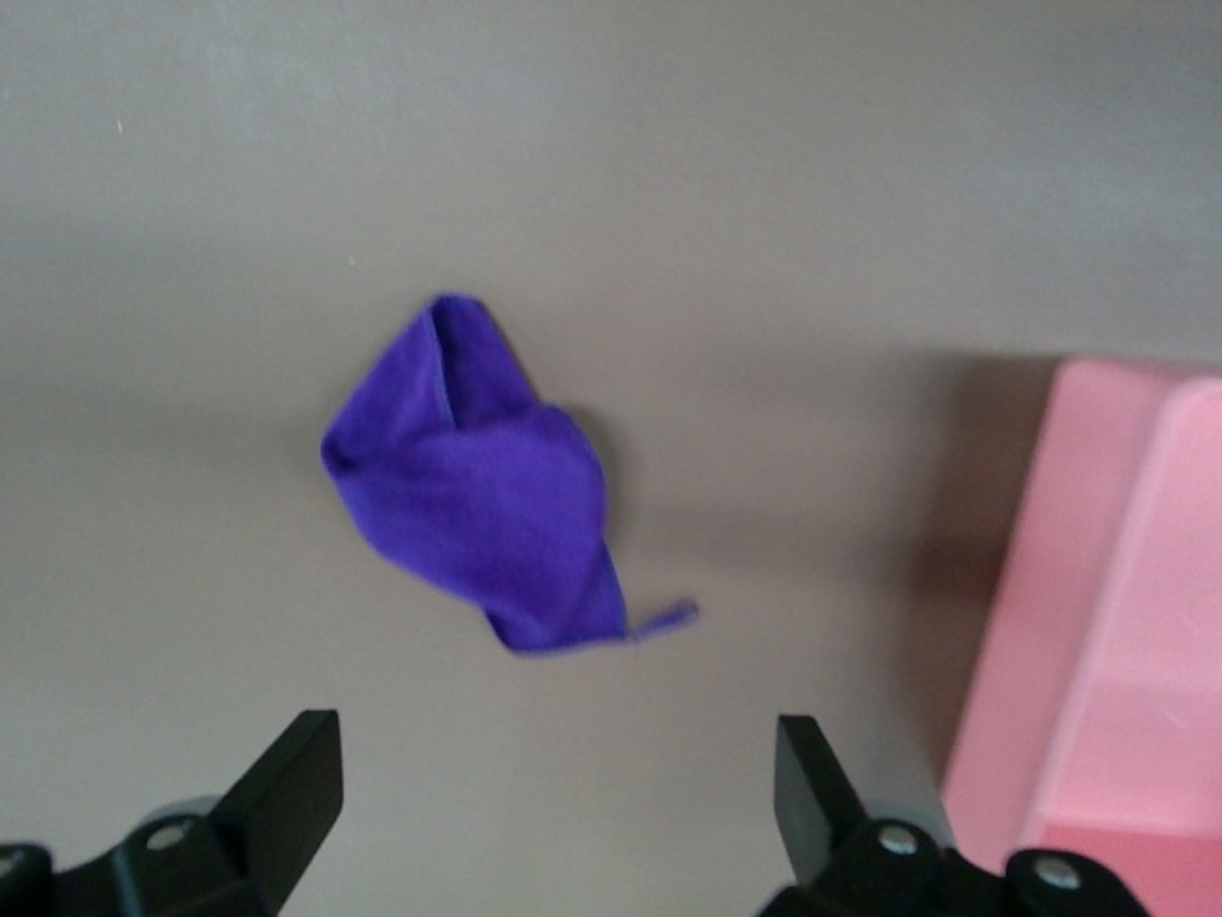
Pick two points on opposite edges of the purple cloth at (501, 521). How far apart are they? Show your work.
Physical size ≈ 20.5 cm
Opposite edges: (376, 361), (595, 641)
Size in pixels = √((595 - 376)² + (641 - 361)²) = 355 px
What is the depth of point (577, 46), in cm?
34.5
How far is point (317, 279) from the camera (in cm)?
38.7
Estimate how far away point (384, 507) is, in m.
0.381
